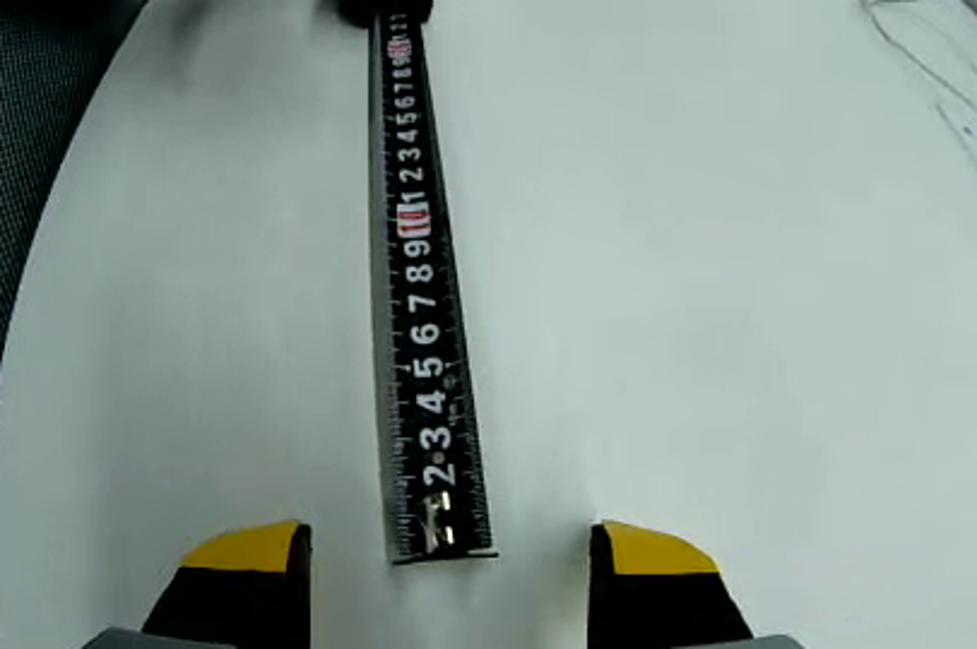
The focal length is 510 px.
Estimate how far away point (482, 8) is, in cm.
22.7
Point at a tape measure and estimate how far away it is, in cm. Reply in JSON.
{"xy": [431, 457], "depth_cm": 12.0}
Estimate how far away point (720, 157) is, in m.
0.181
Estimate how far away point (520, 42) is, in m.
0.213
